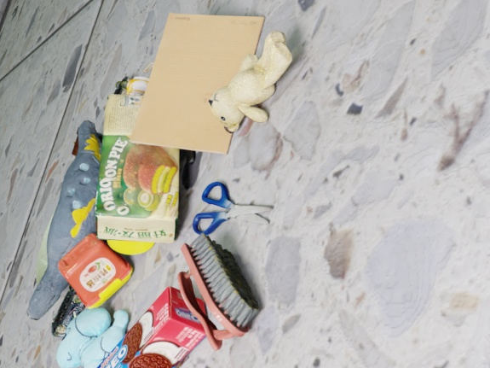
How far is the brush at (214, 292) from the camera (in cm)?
87.9
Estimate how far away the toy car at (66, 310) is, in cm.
129.9
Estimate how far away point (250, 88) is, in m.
0.96
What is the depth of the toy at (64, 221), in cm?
126.3
